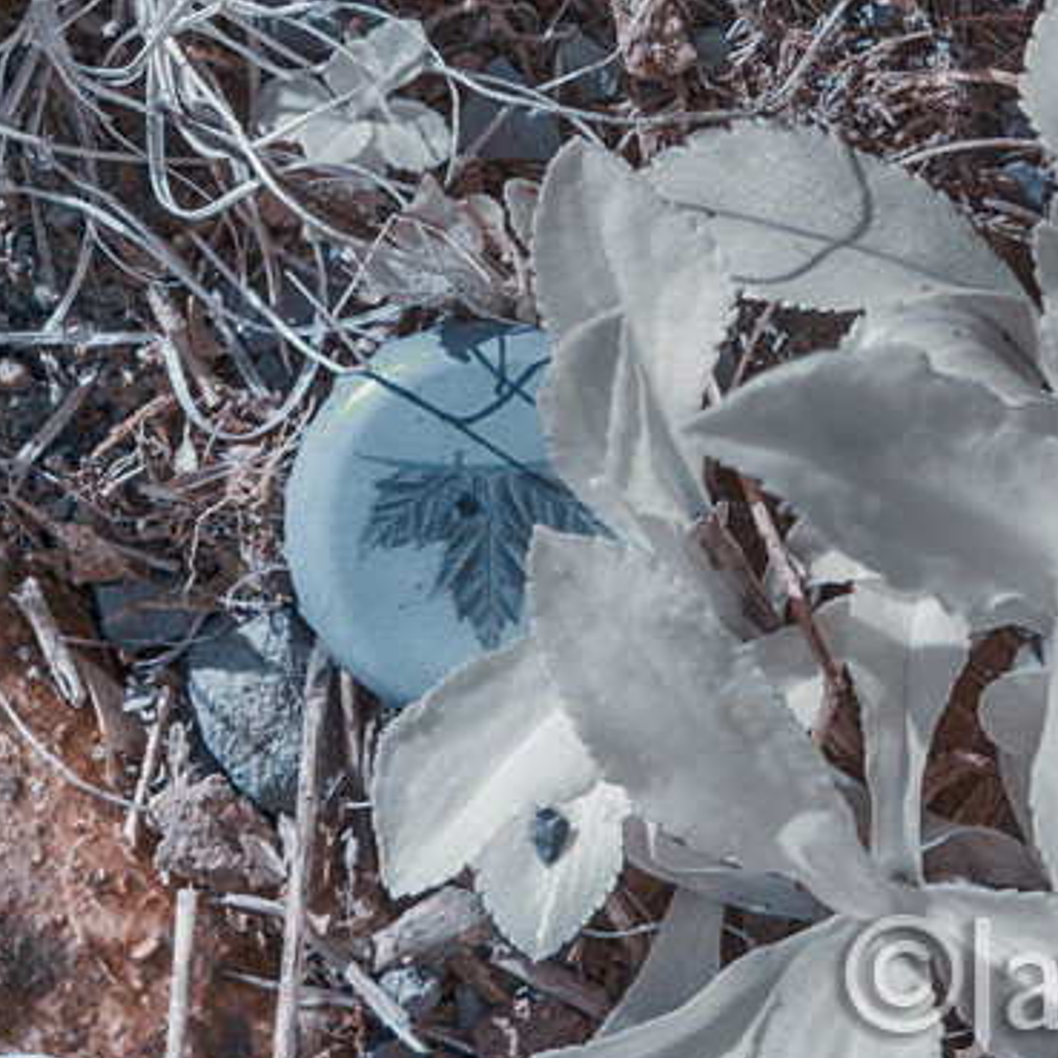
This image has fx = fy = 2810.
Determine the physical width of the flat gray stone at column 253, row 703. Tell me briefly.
About 13 mm, judging by the image.
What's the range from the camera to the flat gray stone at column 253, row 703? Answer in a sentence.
The camera is 325 mm from the flat gray stone at column 253, row 703.
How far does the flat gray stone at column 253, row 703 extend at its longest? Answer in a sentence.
I'd guess 22 mm.
